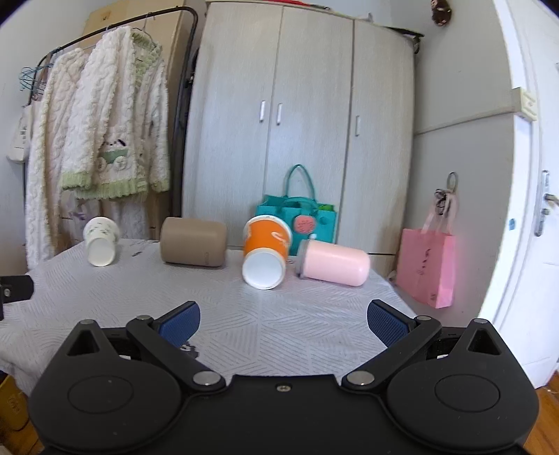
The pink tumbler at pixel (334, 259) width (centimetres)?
6.0 centimetres
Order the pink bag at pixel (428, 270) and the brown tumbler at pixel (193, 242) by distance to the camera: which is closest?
the brown tumbler
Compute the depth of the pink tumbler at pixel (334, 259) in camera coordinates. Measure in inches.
15.7 inches
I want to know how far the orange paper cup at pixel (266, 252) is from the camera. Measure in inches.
13.9 inches
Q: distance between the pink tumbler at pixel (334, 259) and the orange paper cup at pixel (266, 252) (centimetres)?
11.2 centimetres
